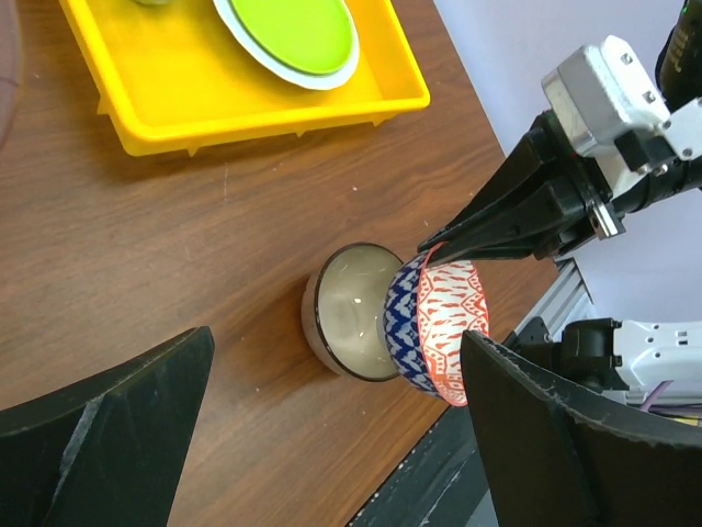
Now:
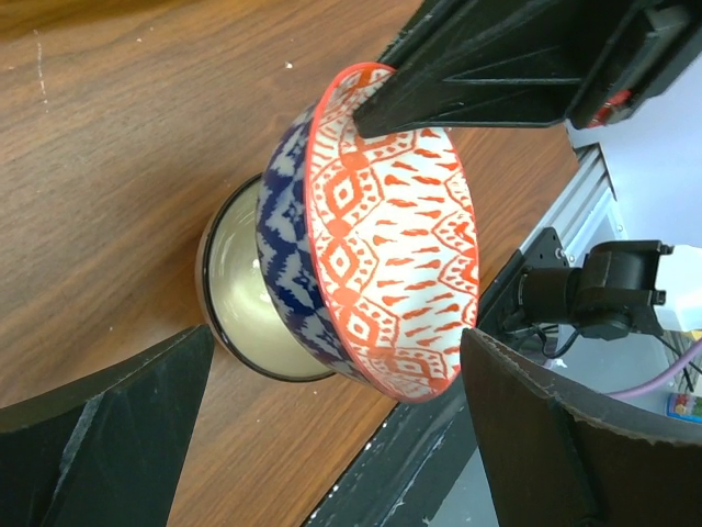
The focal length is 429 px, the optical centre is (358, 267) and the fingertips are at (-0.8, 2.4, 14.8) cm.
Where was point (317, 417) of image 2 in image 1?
[365, 432]
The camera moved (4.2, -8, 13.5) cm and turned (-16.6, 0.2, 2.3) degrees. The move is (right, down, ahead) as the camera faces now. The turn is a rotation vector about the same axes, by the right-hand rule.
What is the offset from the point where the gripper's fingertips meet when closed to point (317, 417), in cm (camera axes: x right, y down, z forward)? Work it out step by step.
Match in image 1: (365, 432)
Lens distortion: small
With the camera's turn undone = (365, 432) rotated by (16.6, -0.2, -2.3) degrees = (367, 300)
Disparity in y = 300 − 417 = -117 px
Pixels from centre = 300 − 267 = 33 px
Depth = (focal length × move down − pixels from centre × move ahead) ÷ disparity = (429 × (-8) − 33 × 13.5) ÷ (-117) = (-3432 − 445.5) ÷ (-117) = -3877.5 ÷ (-117) = 33.1 cm
Right of the camera = (x − centre x) × depth ÷ focal length = (317 − 358) × 33.1 ÷ 429 = -3.2 cm
Down from the camera = (y − centre y) × depth ÷ focal length = (417 − 267) × 33.1 ÷ 429 = 11.6 cm
Offset = (right, down, depth) − fingertips = (-3.2, 11.6, 33.1) − (-0.8, 2.4, 14.8) = (-2.4, 9.2, 18.3) cm
Between the fingers? no
